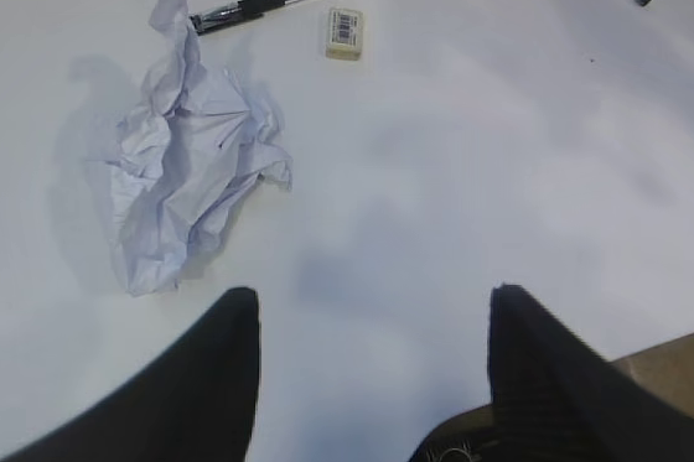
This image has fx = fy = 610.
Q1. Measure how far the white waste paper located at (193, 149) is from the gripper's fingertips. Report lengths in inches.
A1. That's about 7.9 in.

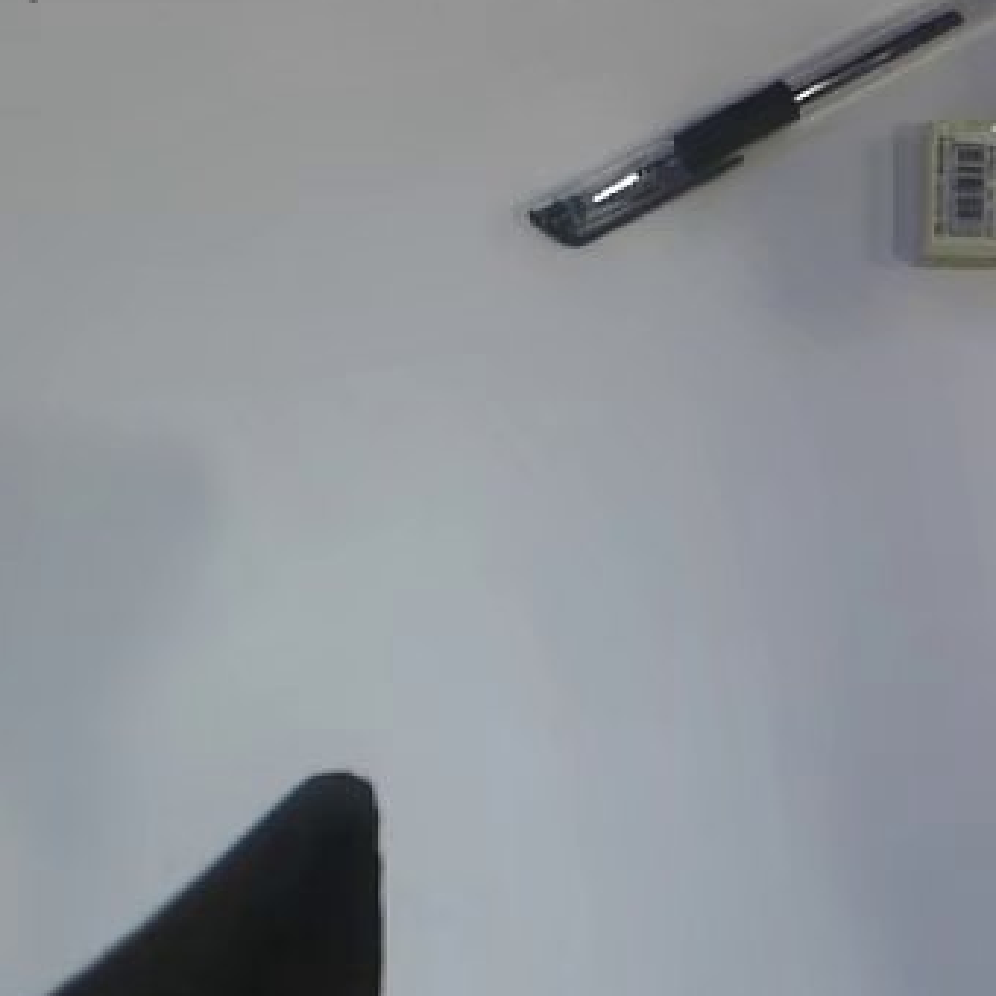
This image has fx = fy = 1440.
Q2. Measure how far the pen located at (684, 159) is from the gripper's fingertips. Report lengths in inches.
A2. That's about 9.7 in.

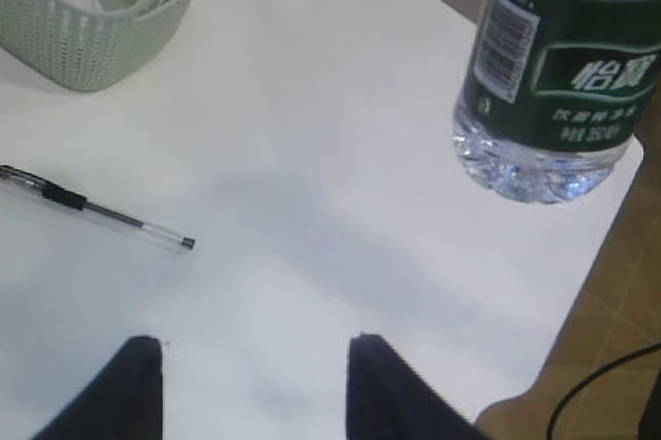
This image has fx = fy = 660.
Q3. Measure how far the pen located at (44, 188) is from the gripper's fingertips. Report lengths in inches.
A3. That's about 15.0 in.

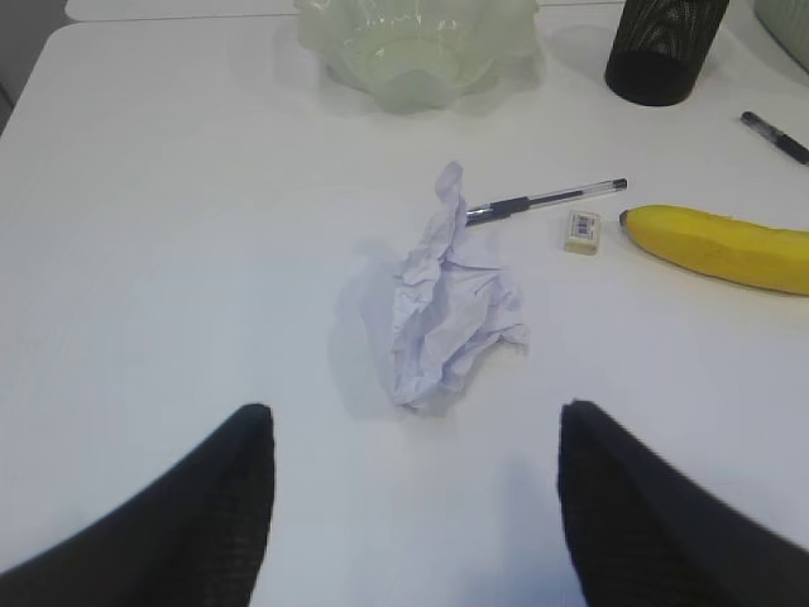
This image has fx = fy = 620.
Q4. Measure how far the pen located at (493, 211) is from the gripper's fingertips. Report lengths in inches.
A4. That's about 14.5 in.

